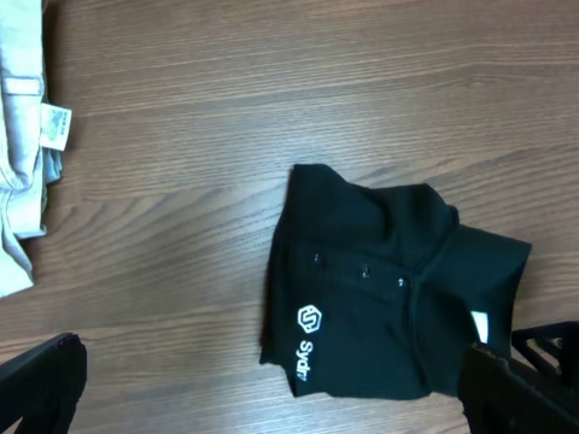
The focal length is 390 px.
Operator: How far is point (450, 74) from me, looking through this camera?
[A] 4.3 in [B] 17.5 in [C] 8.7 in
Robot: B
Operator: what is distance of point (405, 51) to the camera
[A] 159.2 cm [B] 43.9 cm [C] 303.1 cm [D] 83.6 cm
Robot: B
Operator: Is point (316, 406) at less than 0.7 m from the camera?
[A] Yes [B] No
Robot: A
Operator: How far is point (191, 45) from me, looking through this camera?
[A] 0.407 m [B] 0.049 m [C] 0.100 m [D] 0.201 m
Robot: A
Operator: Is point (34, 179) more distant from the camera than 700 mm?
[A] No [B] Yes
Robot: A
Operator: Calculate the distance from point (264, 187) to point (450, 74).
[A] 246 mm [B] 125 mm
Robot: A
